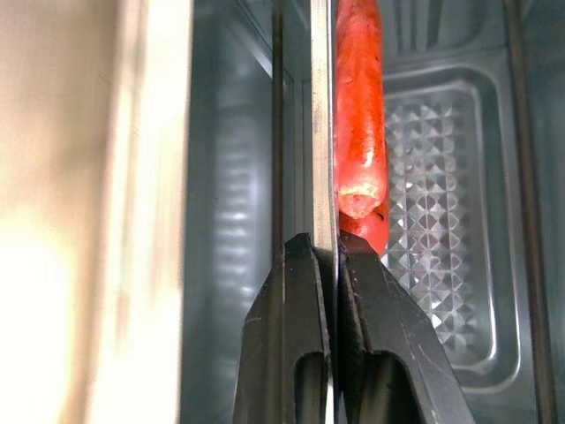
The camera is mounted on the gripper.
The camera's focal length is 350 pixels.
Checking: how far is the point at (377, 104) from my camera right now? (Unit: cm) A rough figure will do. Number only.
10
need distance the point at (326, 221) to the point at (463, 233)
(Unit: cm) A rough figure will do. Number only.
28
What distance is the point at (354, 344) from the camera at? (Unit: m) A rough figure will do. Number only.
0.06
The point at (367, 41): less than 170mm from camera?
Yes
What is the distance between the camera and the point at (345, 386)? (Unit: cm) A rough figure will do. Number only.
7
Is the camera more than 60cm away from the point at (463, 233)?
No
